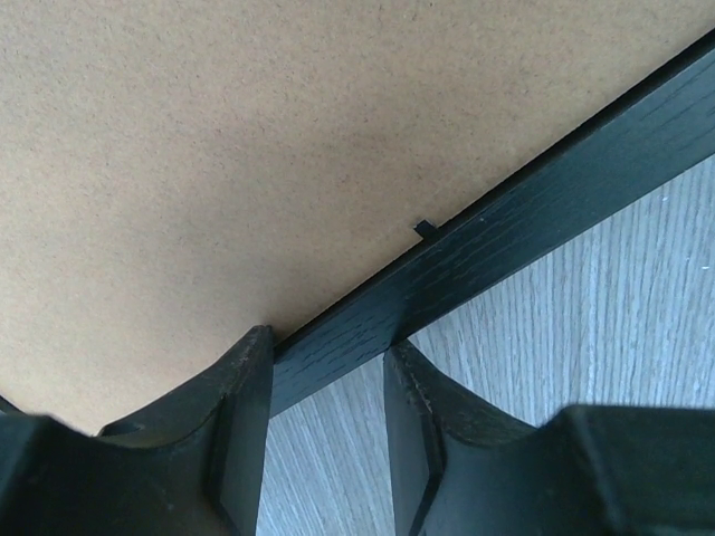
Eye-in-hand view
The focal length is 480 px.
| sensor-to-pixel (594,105) distance | 11 cm |
| pixel (498,319)–pixel (105,237) distance | 13 cm |
| sensor-to-pixel (498,319) distance | 14 cm |
| pixel (105,237) depth estimate | 15 cm |
